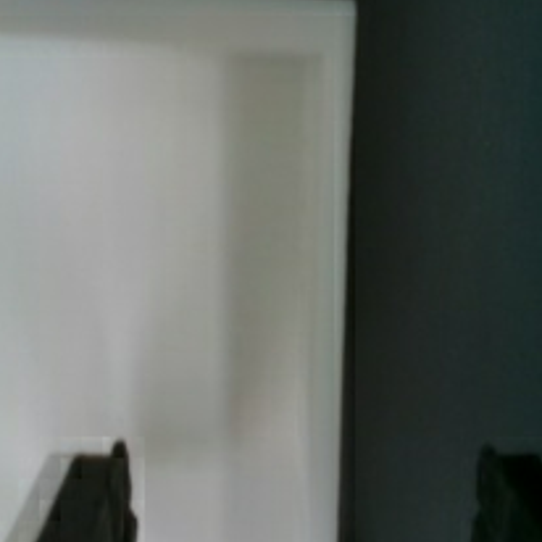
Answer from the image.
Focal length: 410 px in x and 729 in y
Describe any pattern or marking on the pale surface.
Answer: Plain, with soft grey shadows
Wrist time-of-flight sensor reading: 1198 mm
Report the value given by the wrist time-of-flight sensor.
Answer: 1198 mm
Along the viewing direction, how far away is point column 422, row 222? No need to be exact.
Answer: ~19cm
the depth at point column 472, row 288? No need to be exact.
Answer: ~19cm
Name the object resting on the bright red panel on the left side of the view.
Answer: The panel on the left is white or pale grey, not red, and no object is clearly seen resting on it.
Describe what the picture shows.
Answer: A blurry close view shows a pale panel with a raised-looking border beside a dark area, with dark gripper fingertips at the bottom corners.
